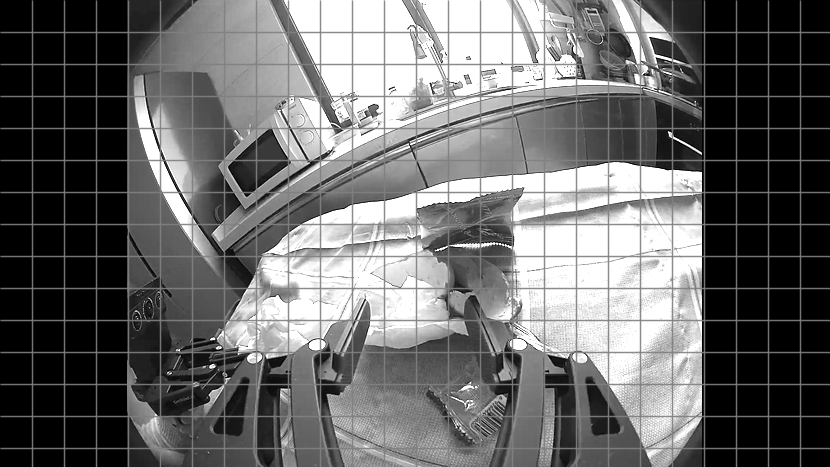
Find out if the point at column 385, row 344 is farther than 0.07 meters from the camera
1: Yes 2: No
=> 1
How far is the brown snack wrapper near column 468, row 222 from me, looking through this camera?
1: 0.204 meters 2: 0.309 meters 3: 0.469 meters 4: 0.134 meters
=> 4
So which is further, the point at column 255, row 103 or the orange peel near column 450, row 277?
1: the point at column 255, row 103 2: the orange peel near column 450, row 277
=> 1
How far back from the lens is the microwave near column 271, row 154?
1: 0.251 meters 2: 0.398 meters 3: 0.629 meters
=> 3
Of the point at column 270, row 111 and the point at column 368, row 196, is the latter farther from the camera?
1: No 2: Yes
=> 1
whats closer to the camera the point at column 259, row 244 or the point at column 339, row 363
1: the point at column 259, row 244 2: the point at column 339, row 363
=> 2
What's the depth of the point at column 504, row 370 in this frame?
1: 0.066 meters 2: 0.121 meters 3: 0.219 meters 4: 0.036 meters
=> 1
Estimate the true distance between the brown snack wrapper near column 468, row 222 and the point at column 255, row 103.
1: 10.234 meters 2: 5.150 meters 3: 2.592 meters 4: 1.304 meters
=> 4
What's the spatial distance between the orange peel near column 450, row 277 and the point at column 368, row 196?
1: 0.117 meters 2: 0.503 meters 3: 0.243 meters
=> 2
